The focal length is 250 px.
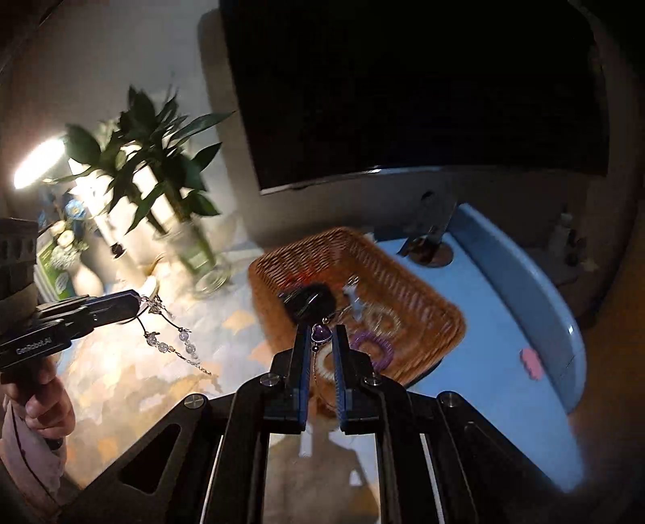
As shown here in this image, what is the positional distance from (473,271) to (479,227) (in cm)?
7.9

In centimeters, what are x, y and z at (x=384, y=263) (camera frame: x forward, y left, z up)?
(34.8, -9.1, 0.6)

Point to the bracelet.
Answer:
(169,341)

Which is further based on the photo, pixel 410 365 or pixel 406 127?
pixel 406 127

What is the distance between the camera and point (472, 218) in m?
0.384

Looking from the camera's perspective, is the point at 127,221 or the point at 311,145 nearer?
the point at 311,145

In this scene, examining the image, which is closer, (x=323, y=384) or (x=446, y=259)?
(x=323, y=384)

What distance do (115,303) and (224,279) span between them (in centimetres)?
34.7

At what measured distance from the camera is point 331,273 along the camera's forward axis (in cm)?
42.9

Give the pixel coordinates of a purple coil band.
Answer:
(373, 349)

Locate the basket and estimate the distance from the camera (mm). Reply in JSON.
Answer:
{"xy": [423, 298], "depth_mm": 286}

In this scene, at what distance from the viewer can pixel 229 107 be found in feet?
1.239

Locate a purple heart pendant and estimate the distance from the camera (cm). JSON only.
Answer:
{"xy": [321, 333], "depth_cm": 12.2}

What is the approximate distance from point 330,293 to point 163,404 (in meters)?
0.301

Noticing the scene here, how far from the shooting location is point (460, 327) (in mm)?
230

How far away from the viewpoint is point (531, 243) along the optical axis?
1.798 ft

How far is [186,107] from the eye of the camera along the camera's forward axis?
1.195ft

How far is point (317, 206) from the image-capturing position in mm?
509

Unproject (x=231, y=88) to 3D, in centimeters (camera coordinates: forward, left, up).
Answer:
(35.2, 16.9, 33.6)

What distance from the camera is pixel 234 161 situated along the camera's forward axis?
0.449 m

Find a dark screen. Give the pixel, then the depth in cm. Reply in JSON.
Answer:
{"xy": [403, 81], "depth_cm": 27.7}

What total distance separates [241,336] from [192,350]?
86mm
